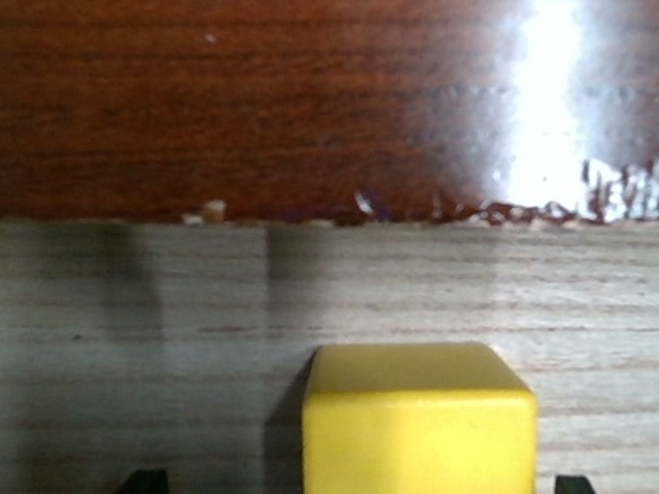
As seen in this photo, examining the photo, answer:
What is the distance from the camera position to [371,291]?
0.182 metres

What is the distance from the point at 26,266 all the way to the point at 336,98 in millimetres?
126

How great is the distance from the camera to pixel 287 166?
0.307 feet

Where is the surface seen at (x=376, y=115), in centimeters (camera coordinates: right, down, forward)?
(0.7, -1.9, 9.3)

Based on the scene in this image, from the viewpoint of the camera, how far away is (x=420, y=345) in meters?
0.177

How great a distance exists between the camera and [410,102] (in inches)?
3.64

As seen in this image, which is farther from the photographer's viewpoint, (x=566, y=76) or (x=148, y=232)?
(x=148, y=232)

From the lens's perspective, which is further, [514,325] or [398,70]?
[514,325]

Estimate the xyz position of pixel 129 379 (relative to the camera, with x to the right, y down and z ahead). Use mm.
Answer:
(-54, 36, 186)

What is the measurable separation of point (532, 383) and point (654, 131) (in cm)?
10.7

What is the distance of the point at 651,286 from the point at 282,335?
106mm

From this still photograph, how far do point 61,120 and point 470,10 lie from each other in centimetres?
5.9

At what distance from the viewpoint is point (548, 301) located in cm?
18.0

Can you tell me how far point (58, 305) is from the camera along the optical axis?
0.609 feet

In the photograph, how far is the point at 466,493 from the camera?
13.6 cm

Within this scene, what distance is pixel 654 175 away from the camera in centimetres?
9.1
